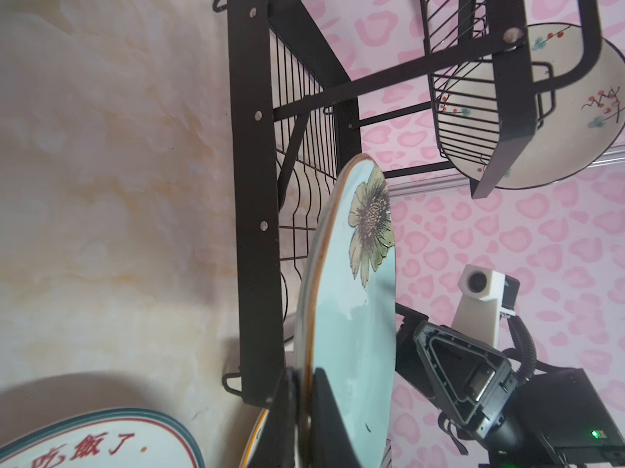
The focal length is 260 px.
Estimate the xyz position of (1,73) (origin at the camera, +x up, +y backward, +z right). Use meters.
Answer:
(0.082, -0.135, -0.170)

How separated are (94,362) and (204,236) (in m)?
0.118

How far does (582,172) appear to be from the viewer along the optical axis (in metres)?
0.730

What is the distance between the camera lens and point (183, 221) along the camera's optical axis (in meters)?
0.227

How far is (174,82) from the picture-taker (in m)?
0.229

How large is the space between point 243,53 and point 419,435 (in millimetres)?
940

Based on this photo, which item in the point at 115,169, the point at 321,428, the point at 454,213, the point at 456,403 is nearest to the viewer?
the point at 321,428

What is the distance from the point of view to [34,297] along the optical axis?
0.460 ft

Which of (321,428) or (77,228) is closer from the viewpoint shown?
(321,428)

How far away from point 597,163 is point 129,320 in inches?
41.28

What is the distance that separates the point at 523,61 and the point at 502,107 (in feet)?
0.082

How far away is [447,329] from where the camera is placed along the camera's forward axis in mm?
227

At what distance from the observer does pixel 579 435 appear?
0.783 ft

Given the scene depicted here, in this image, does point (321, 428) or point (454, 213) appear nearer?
point (321, 428)

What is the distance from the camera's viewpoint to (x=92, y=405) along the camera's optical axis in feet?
0.524

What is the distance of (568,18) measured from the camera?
16.49 inches

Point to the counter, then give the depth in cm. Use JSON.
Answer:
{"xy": [58, 202], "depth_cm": 15.3}

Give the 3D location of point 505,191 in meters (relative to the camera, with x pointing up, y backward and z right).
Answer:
(0.119, -0.802, 0.571)
